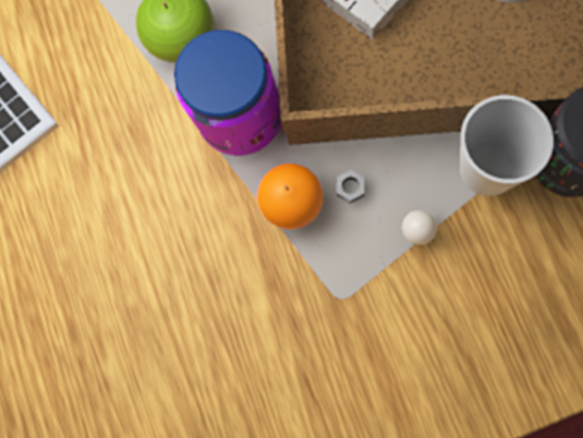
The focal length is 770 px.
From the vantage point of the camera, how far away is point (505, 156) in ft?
2.344

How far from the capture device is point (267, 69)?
652mm

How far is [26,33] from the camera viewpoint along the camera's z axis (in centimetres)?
78.9

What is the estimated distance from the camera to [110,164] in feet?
2.474

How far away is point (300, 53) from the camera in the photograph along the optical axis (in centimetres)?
75.4

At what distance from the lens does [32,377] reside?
721 mm

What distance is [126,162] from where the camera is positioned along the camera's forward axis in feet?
2.470
